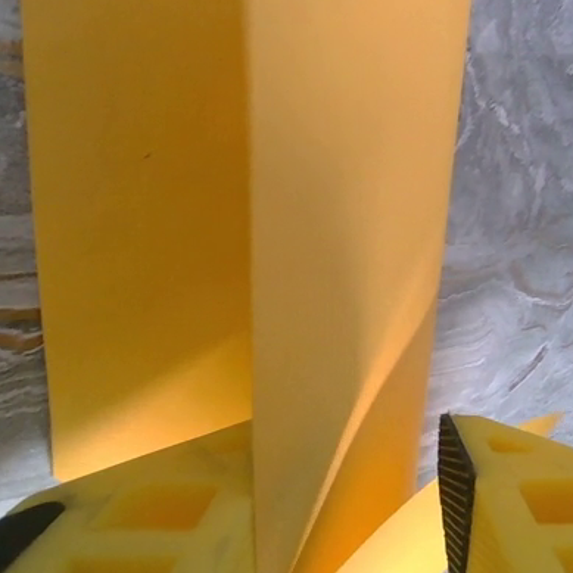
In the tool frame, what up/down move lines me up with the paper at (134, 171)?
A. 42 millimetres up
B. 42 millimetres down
A.
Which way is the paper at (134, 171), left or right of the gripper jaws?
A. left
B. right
A.
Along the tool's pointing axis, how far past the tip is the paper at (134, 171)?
14 millimetres
